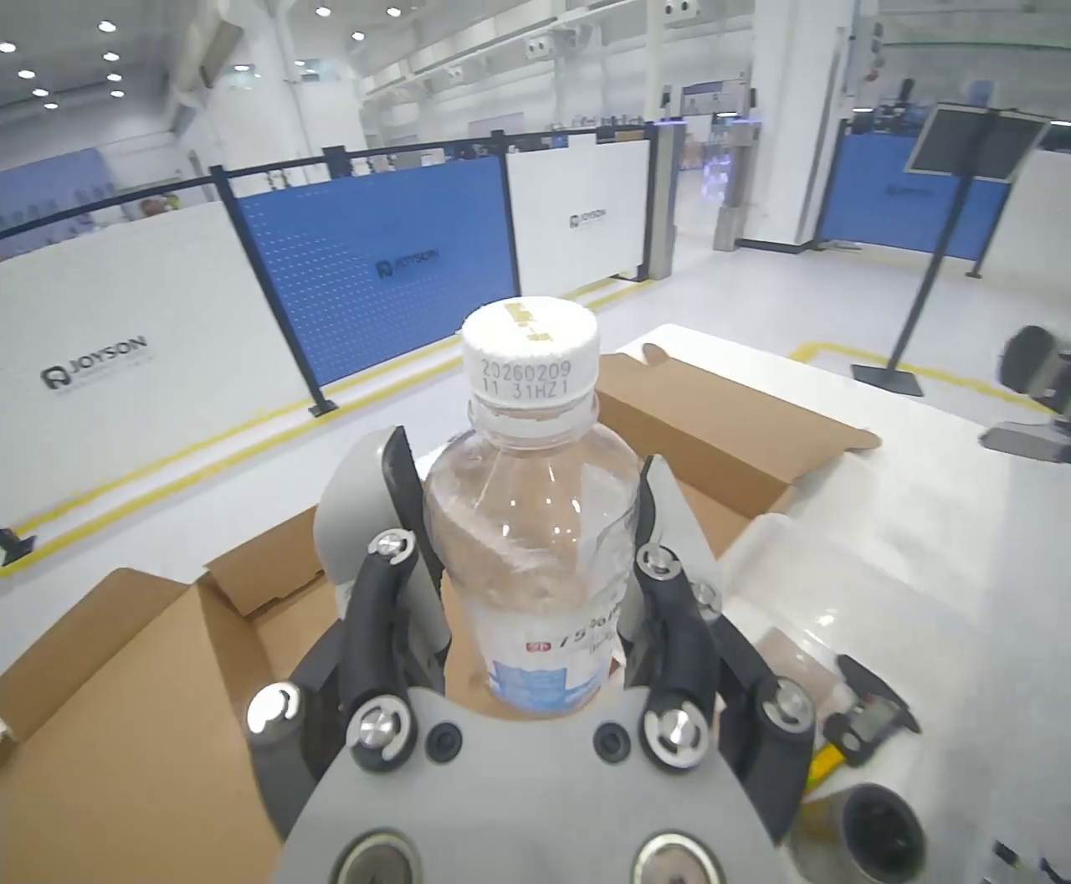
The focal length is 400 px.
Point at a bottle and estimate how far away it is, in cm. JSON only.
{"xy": [528, 546], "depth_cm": 10.1}
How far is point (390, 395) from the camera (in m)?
2.27
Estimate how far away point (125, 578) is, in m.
0.32
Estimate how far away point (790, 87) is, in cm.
313.3
